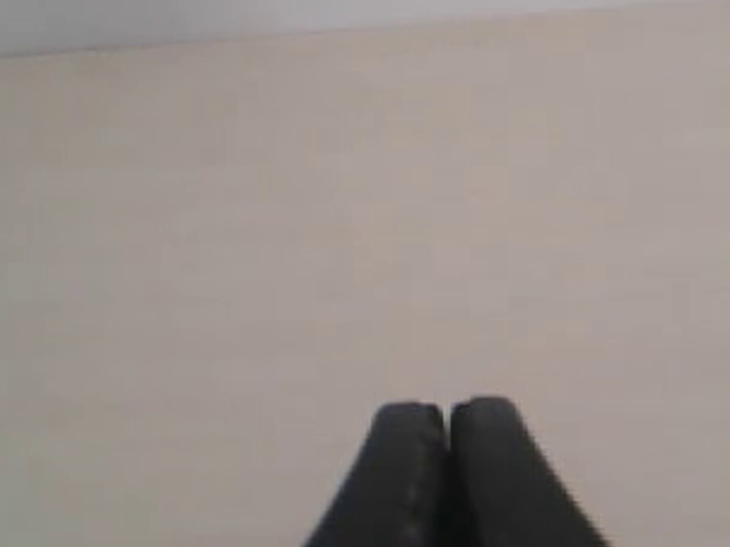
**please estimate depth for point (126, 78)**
27.2 inches.

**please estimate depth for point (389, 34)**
27.6 inches.

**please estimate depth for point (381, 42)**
27.4 inches.

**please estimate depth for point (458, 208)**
21.0 inches.

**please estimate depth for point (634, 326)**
17.7 inches.

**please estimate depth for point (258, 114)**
24.9 inches.

